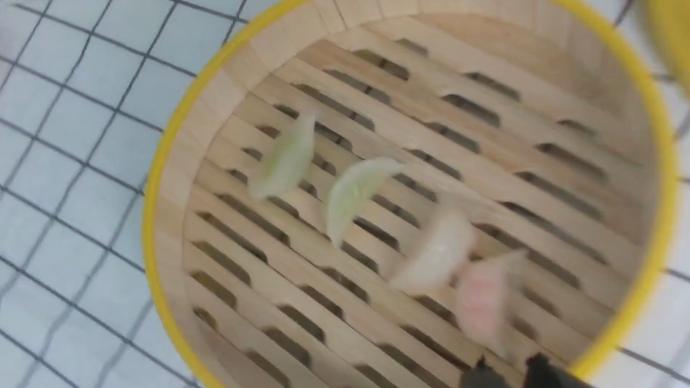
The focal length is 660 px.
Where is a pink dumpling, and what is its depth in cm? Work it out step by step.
Location: (482, 302)
Edge pixels: (456, 291), (508, 302)
Apparent span = √((508 − 456)² + (302 − 291)²) = 53 px
Actual span ≈ 2.1 cm
Distance = focal length × actual span / apparent span = 660 × 2.1 / 53 = 26.2 cm
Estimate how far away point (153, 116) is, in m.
0.382
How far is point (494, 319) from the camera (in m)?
0.270
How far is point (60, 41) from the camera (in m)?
0.423
